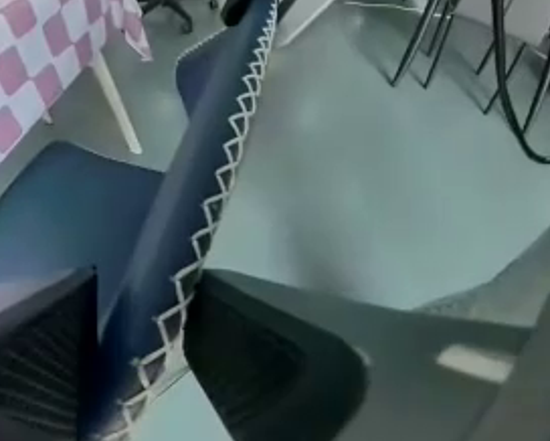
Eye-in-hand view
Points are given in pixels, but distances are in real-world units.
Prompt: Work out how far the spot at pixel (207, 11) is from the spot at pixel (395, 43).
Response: 1.154 meters.

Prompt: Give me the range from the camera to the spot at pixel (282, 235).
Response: 1.034 meters.

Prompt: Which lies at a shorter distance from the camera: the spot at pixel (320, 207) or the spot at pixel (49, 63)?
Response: The spot at pixel (49, 63).

